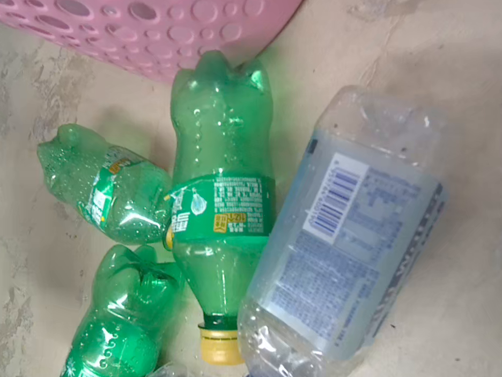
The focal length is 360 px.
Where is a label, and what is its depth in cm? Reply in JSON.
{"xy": [119, 157], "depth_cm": 26.7}
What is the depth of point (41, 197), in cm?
43.2
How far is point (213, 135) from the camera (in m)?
0.196
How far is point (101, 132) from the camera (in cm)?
36.7
